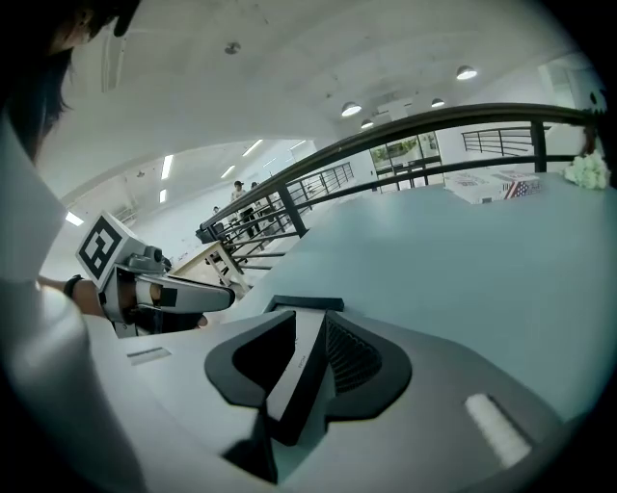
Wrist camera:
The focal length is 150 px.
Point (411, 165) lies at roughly 4.739 m from the camera.
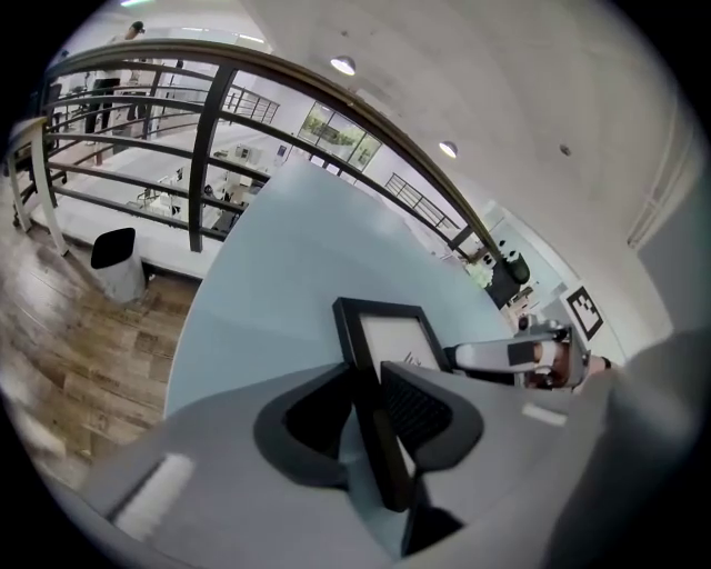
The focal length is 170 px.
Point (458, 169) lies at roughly 3.519 m from the camera.
